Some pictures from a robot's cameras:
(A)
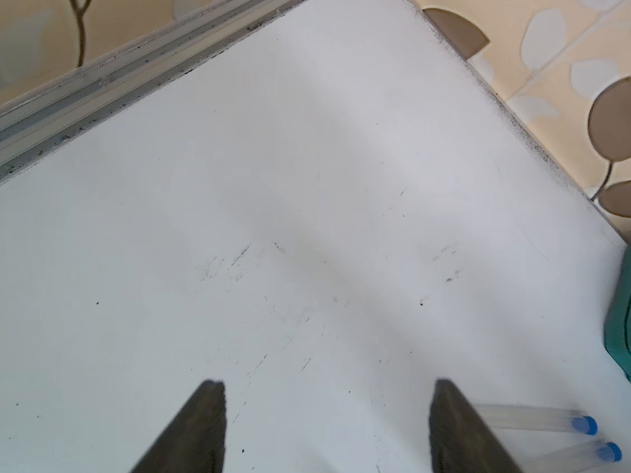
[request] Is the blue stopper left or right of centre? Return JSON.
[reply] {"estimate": "right"}
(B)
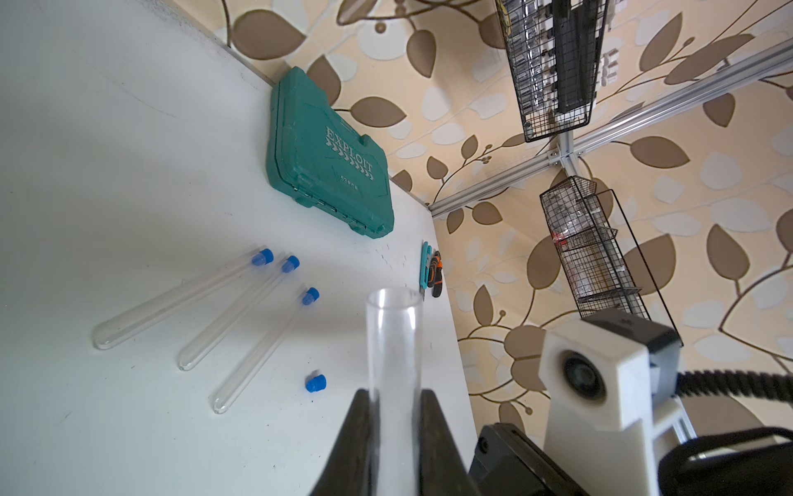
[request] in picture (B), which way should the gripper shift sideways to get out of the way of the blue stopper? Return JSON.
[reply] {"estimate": "right"}
